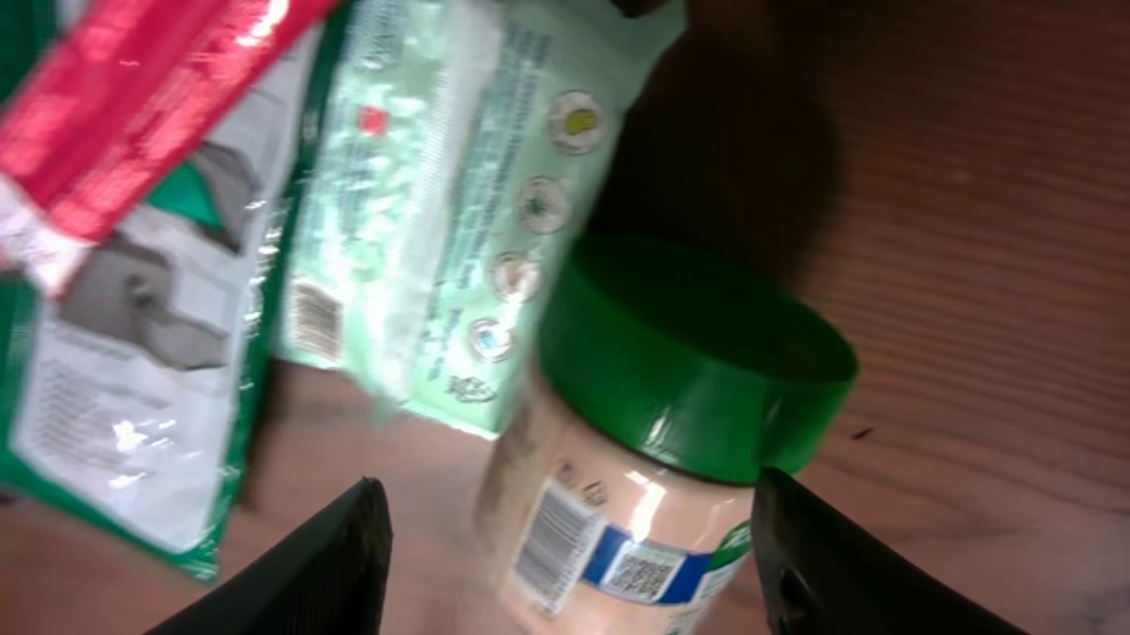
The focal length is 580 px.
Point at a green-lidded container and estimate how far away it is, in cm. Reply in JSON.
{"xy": [700, 367], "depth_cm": 9.8}
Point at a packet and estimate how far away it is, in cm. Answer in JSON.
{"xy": [135, 355], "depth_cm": 15.6}
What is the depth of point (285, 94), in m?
0.119
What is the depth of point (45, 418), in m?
0.167
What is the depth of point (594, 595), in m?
0.117
